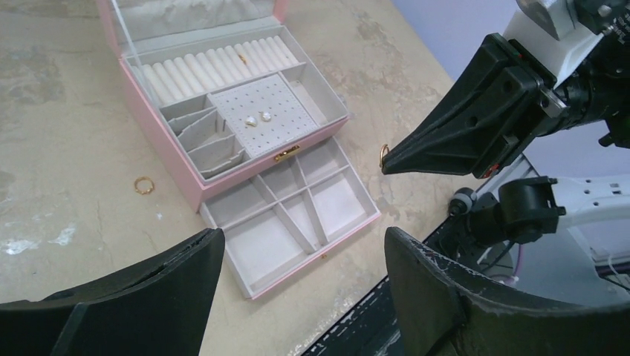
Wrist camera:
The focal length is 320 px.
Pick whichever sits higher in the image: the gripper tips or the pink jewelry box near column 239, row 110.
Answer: The pink jewelry box near column 239, row 110
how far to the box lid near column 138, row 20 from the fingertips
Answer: 325 mm
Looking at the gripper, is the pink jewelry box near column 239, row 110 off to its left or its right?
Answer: Left
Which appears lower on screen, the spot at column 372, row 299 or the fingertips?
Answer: The spot at column 372, row 299
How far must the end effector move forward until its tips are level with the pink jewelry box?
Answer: 237 mm
